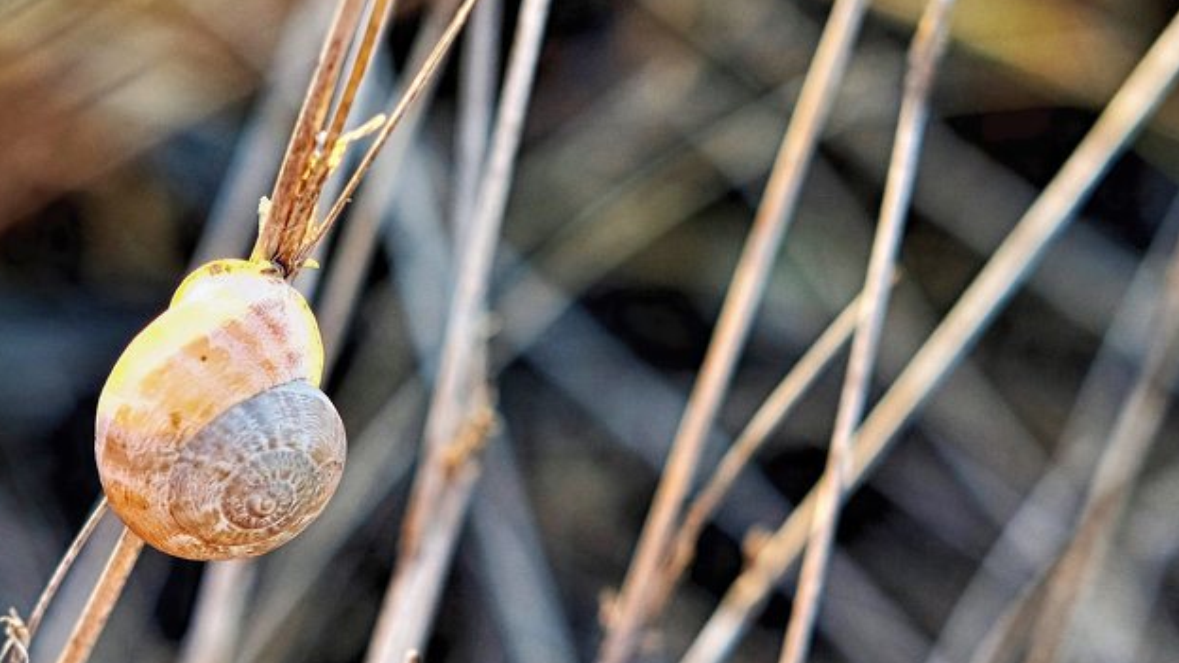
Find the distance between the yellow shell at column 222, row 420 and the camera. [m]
0.09
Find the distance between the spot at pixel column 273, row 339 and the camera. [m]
0.09
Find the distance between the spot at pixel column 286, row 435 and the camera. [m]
0.09
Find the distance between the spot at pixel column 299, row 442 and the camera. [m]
0.09
